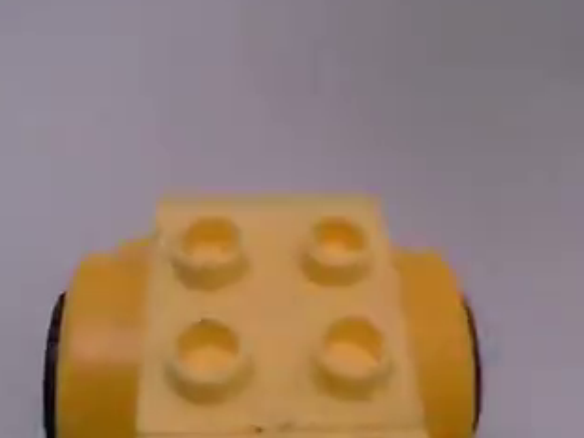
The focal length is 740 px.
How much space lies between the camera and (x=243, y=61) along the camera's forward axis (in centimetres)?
20.4

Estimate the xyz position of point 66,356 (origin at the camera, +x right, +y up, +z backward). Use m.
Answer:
(-0.029, -0.018, -0.096)

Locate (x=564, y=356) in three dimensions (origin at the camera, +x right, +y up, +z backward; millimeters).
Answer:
(52, -26, -139)

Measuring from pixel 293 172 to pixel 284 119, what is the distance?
0.020m

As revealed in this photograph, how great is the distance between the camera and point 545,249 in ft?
0.520

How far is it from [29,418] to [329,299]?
2.41 inches

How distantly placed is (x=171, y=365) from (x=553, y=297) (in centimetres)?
9.3

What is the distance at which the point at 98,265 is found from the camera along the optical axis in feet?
0.352

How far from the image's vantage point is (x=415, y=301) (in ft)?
0.343

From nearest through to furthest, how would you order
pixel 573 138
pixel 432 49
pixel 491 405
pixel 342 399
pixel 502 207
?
pixel 342 399
pixel 491 405
pixel 502 207
pixel 573 138
pixel 432 49

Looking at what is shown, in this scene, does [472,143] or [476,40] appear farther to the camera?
[476,40]

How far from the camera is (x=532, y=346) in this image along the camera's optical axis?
0.459 feet

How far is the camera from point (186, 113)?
0.186 meters

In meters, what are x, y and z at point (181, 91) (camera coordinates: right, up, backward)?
(-0.028, 0.033, -0.192)

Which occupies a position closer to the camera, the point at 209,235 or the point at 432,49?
the point at 209,235

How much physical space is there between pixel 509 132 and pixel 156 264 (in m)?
0.120

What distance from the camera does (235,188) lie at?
0.167 m

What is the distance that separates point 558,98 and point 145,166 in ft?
0.372

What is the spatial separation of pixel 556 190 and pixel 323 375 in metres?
0.108

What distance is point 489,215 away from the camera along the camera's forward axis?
0.165m

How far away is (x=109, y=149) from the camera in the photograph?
0.174 m

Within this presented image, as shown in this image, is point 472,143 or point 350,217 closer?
point 350,217

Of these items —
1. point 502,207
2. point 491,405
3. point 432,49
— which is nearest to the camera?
point 491,405
